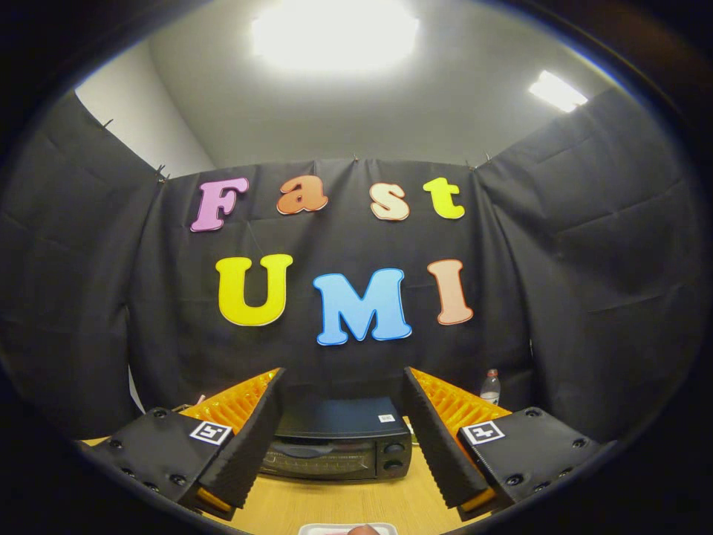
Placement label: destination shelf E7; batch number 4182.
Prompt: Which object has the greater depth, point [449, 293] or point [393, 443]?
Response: Point [449, 293].

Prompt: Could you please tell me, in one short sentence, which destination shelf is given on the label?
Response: The destination shelf is E7.

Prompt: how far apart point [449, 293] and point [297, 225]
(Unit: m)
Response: 0.721 m.

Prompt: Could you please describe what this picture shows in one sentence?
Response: A wide-angle view shows two gripper fingers in front of a dark toaster oven on a wooden table, with colourful letters spelling "Fast UMI" on a black curtain behind it.

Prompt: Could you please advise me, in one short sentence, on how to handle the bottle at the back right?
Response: Grip it gently around its body and keep it upright so that it doesn't tip or spill.

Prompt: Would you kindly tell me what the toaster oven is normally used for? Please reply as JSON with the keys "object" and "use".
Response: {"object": "toaster oven", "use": "toasting, baking or reheating food"}

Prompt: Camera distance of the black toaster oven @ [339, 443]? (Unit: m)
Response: 0.315 m.

